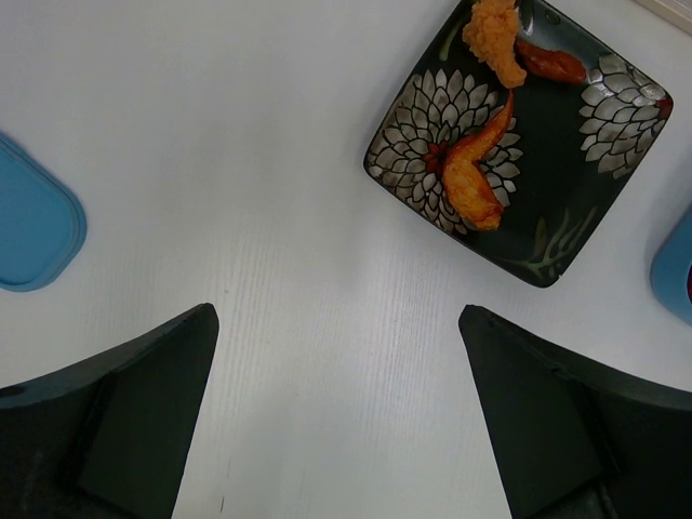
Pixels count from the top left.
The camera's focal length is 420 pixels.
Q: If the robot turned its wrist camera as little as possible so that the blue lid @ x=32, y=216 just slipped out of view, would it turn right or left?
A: right
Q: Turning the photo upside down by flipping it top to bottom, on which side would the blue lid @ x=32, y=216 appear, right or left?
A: left
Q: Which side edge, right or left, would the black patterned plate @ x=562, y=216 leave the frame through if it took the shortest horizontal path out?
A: right
